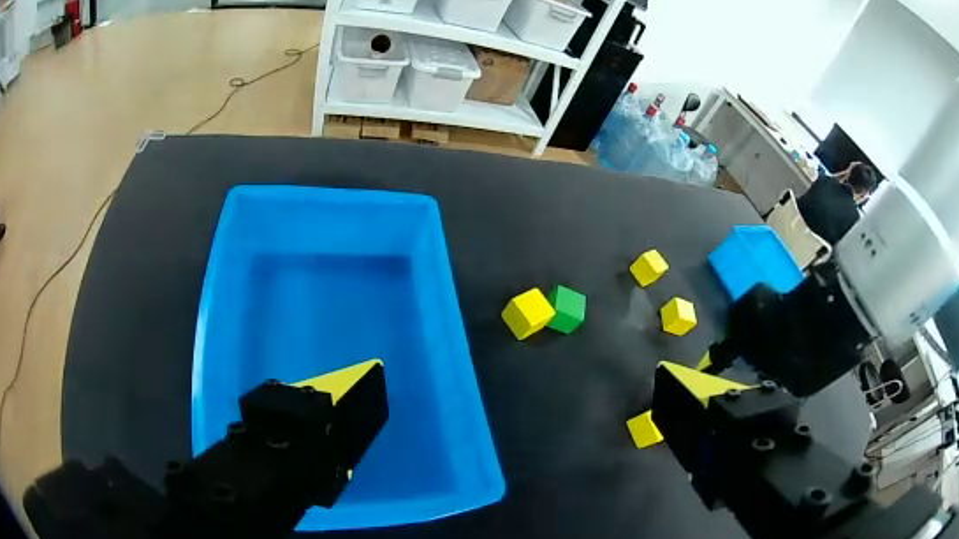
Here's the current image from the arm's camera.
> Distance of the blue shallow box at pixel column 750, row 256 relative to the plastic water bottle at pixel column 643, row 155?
1435 millimetres
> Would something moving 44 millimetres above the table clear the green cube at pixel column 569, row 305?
yes
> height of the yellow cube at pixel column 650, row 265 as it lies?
30 millimetres
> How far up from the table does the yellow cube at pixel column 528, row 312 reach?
29 millimetres
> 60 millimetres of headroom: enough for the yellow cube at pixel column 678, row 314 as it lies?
yes
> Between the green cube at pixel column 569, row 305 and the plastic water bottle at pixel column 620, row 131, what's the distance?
1773 millimetres
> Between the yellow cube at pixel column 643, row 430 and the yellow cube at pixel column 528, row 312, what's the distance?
151 millimetres
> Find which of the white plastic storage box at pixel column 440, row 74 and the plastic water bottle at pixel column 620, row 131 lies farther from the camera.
the plastic water bottle
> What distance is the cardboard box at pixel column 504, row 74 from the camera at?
1641 millimetres
